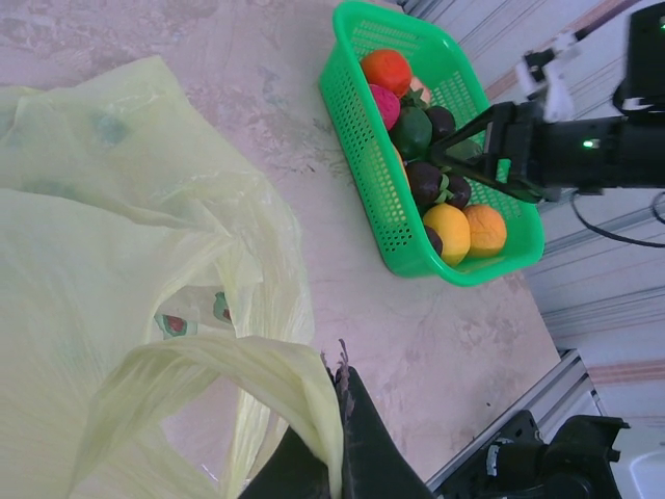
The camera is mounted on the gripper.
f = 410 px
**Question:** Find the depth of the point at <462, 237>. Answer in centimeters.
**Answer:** 51.7 cm

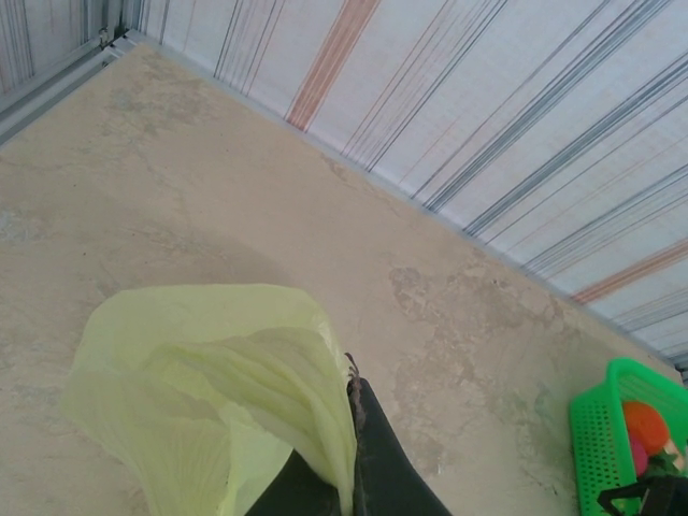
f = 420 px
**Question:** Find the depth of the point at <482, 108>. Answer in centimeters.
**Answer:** 57.1 cm

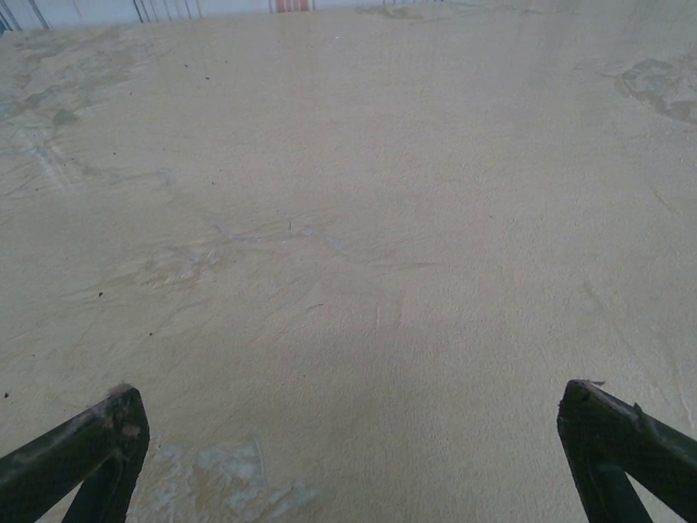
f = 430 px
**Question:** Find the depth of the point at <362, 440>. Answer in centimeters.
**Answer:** 14.6 cm

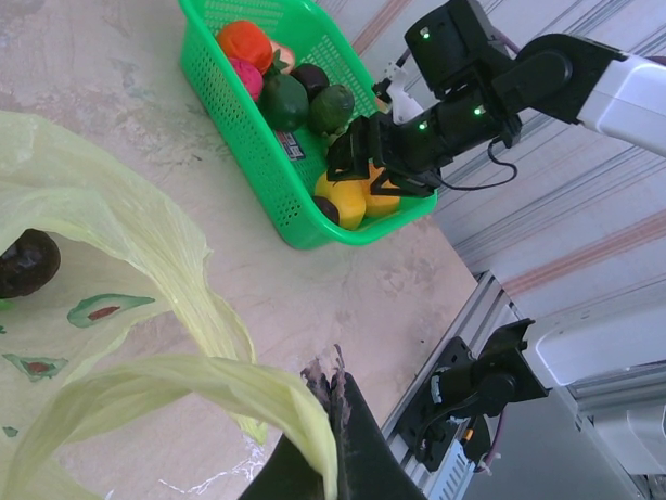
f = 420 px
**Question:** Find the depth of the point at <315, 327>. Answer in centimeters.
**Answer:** 48.1 cm

